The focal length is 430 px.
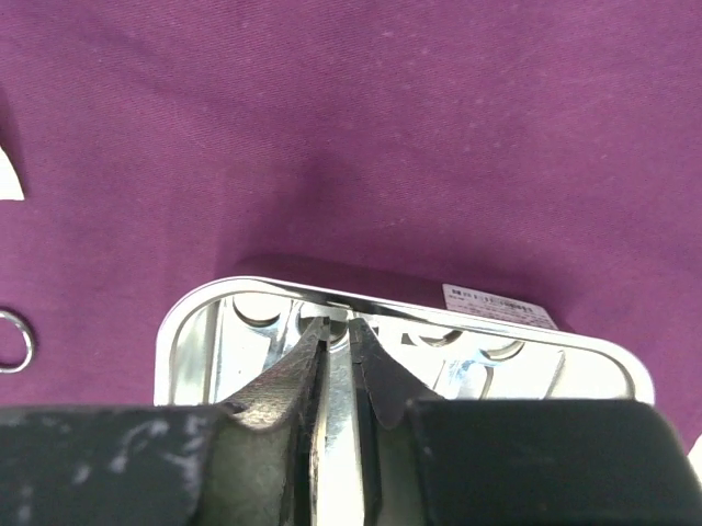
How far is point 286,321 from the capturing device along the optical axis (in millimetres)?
174

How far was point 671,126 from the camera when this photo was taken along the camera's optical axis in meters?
0.149

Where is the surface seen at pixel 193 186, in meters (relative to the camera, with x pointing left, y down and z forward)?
(0.057, -0.029, 0.155)

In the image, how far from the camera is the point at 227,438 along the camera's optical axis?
0.130 ft

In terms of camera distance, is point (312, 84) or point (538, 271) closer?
point (312, 84)

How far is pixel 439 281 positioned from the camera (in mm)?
168

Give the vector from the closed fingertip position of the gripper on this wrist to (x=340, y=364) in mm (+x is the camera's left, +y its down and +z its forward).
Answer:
(1, 21, 33)

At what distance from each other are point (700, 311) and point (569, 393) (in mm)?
62

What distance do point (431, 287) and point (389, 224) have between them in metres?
0.029

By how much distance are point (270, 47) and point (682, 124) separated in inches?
5.70

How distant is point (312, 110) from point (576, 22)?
0.298ft

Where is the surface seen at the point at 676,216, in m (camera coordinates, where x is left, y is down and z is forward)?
(-0.123, -0.019, 0.160)

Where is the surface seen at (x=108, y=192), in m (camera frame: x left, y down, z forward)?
(0.088, -0.027, 0.155)

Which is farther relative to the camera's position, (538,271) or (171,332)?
(538,271)

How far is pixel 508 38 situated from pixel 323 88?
0.206ft

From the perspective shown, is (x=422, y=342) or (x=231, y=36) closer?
(x=231, y=36)

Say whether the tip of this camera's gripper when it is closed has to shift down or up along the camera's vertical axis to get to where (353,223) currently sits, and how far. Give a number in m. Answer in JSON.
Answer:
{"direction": "up", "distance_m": 0.036}

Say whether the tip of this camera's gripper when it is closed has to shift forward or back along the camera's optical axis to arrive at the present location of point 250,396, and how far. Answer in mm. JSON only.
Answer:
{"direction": "back", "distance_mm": 68}

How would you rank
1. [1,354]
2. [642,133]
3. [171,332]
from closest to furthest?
[171,332], [642,133], [1,354]

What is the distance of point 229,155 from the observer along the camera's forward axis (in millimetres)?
151

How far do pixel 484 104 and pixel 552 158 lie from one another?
32 millimetres

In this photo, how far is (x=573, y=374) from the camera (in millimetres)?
180

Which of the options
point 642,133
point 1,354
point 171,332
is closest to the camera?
point 171,332

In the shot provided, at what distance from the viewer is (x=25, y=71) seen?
0.460ft

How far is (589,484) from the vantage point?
30mm

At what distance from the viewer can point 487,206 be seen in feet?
0.520

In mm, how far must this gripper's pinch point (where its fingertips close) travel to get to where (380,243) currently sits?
35
